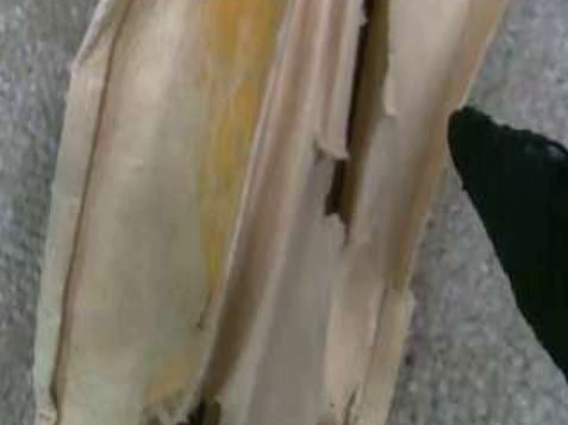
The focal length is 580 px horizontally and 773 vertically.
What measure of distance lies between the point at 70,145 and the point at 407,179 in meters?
0.074

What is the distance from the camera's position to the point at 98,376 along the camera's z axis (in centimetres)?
12.4

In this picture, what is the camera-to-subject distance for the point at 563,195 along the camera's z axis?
102 millimetres

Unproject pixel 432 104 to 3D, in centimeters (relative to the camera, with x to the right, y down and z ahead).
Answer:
(3.2, -1.8, 13.4)

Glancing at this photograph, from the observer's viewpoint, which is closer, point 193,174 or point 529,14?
point 193,174

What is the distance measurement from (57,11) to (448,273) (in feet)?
0.370

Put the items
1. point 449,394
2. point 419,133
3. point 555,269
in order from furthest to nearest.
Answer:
point 449,394, point 419,133, point 555,269

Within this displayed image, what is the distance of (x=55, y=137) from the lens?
0.143 m

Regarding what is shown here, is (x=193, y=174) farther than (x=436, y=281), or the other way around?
(x=436, y=281)

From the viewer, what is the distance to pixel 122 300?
0.122 m

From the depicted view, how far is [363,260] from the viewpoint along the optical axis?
136 mm

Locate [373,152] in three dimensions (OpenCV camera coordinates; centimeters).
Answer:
(1.8, -0.9, 12.4)

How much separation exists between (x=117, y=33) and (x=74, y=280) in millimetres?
41

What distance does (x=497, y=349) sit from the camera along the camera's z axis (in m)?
0.165

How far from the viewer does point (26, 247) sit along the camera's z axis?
5.69 inches

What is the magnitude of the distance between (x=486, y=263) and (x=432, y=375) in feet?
0.084

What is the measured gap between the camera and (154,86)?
113 mm
